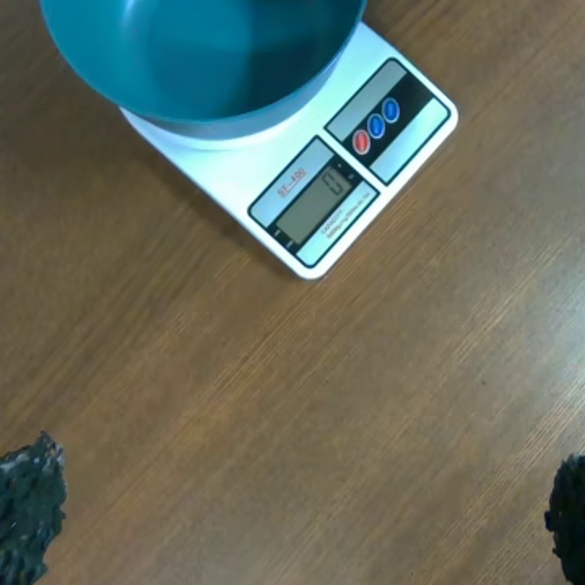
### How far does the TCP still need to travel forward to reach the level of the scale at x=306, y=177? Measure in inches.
Approximately 10.3in

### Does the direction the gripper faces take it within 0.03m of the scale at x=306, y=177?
Yep

